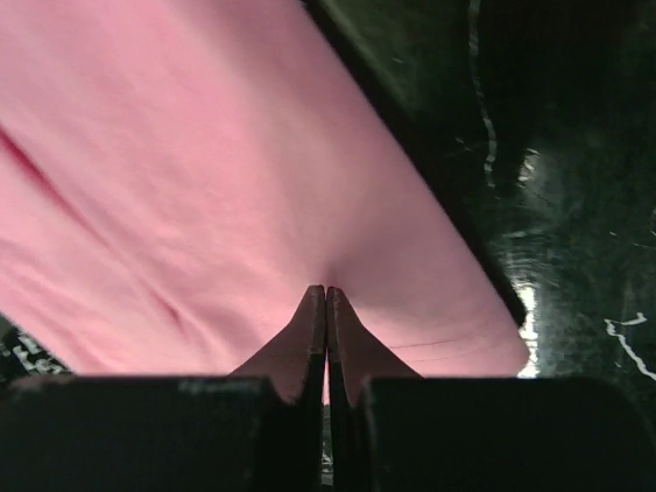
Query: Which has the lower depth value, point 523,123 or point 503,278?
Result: point 523,123
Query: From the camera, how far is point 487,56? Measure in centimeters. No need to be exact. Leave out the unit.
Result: 11
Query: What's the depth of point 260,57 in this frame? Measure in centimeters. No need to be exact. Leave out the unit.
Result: 12
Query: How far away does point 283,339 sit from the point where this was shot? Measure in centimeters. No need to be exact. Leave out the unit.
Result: 10
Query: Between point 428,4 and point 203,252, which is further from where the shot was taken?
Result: point 203,252
